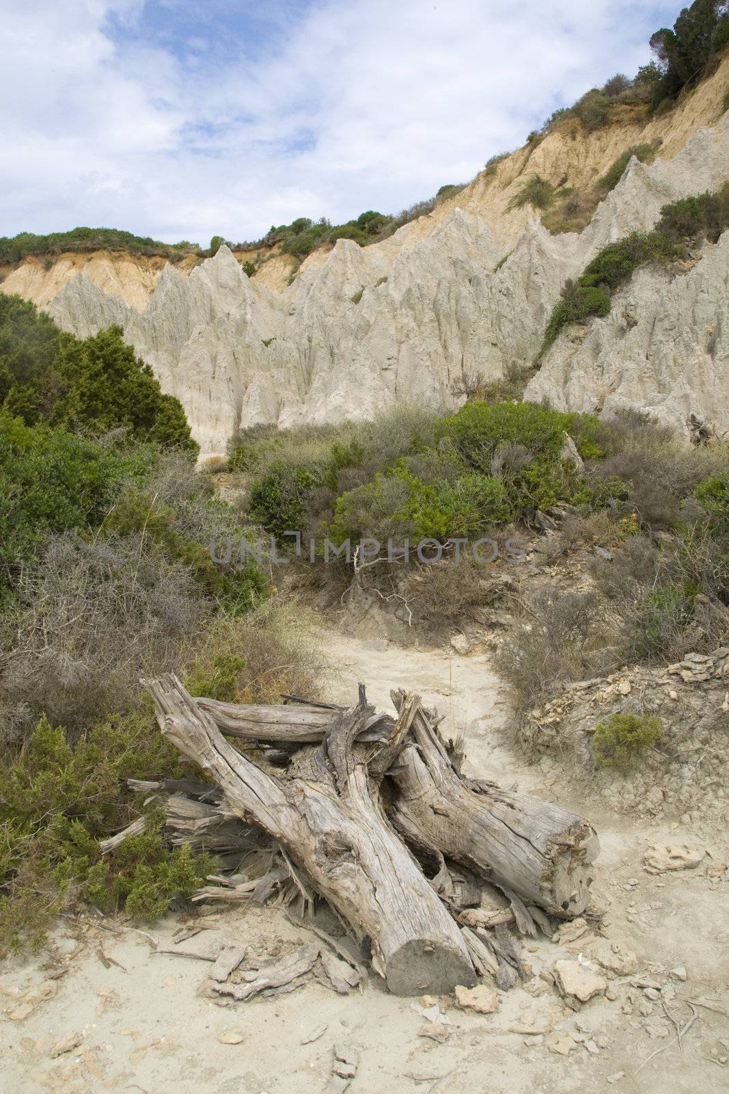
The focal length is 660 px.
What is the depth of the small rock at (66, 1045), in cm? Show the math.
Endpoints: (50, 1056), (82, 1034)
Physical size ≈ 16.7 cm
Size in pixels = √((82 - 50)² + (1056 - 1034)²) = 39 px
Distance = focal length · physical size / size in pixels = 660 · 16.7 / 39 = 282.6 cm
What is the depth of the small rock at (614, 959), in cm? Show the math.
Endpoints: (591, 947), (636, 969)
Physical size ≈ 24.9 cm
Size in pixels = √((636 - 591)² + (969 - 947)²) = 50 px
Distance = focal length · physical size / size in pixels = 660 · 24.9 / 50 = 328.7 cm
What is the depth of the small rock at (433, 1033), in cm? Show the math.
Endpoints: (420, 1027), (449, 1035)
Physical size ≈ 12.9 cm
Size in pixels = √((449 - 420)² + (1035 - 1027)²) = 30 px
Distance = focal length · physical size / size in pixels = 660 · 12.9 / 30 = 283.8 cm
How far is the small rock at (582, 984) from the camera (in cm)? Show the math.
Endpoints: (554, 980), (606, 980)
Physical size ≈ 24.2 cm
Size in pixels = 606 - 554 = 52 px
Distance = focal length · physical size / size in pixels = 660 · 24.2 / 52 = 307.2 cm
